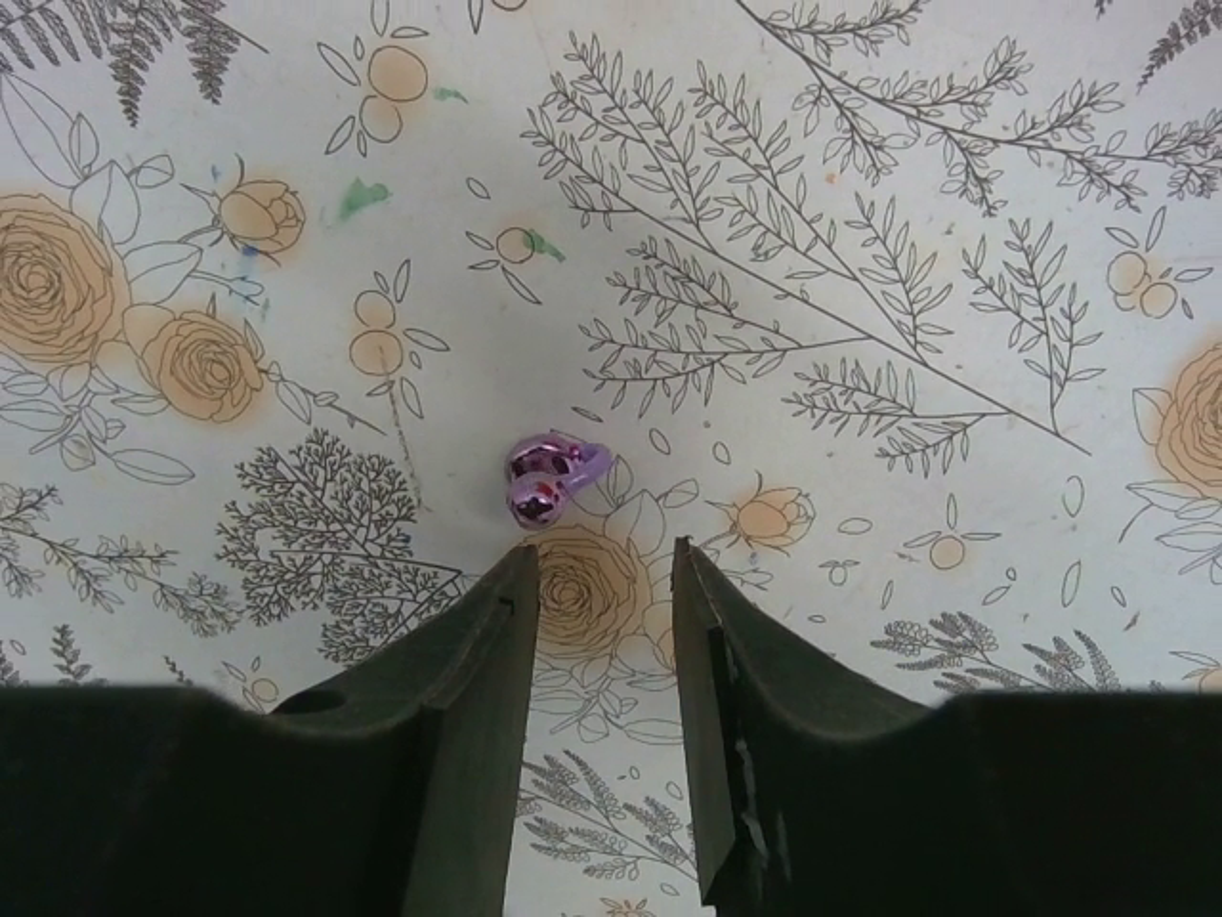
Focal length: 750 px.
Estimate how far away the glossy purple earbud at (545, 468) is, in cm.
19.3
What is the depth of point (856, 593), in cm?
19.6
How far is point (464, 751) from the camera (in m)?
0.077
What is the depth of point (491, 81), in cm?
16.0
